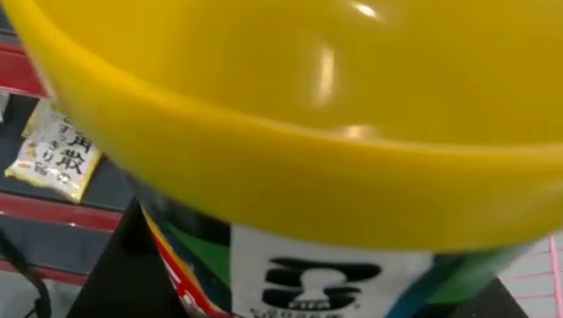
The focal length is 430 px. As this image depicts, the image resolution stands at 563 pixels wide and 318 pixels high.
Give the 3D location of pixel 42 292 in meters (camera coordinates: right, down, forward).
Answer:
(-0.593, 0.331, 1.019)

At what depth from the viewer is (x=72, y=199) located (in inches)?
25.76

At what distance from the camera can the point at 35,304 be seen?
102.1 centimetres

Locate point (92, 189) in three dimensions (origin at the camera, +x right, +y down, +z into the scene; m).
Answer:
(-0.309, 0.049, 0.671)

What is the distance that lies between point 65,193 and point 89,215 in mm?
51

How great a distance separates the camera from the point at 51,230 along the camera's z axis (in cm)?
101.5

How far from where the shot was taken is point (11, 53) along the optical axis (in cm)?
29.5

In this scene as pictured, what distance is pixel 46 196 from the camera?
65.5 centimetres

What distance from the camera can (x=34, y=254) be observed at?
3.254 ft

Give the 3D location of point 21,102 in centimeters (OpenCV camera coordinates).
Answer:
(-45.7, -9.8, 70.5)

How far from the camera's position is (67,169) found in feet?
2.154

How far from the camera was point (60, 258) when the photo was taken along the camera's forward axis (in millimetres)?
999

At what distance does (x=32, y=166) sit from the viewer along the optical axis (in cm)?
64.7
